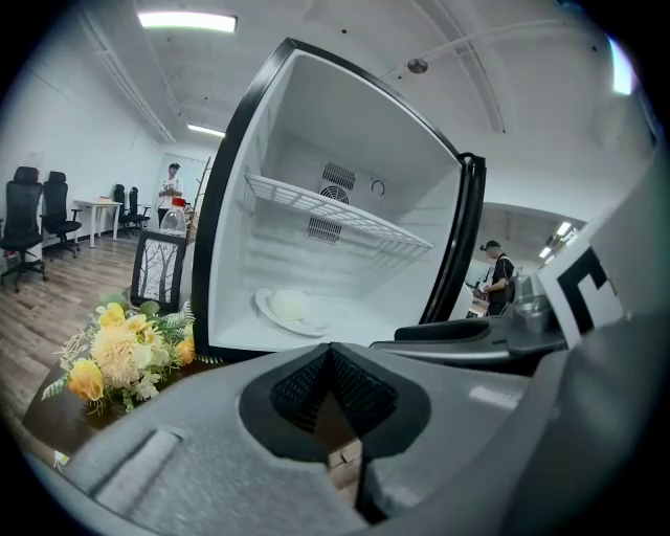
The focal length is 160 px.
(1) Depth to pixel [459, 261], please. Tell me briefly.
Solution: Pixel [459, 261] lies at roughly 270 millimetres from the camera.
(2) Depth to pixel [274, 358], please. Tell me briefly.
Solution: Pixel [274, 358] lies at roughly 81 millimetres from the camera.
(3) Depth to pixel [241, 224], please. Tell me briefly.
Solution: Pixel [241, 224] lies at roughly 213 millimetres from the camera.
(4) Depth to the plate @ [277, 318], please. Tell me briefly.
Solution: The plate @ [277, 318] lies at roughly 249 millimetres from the camera.
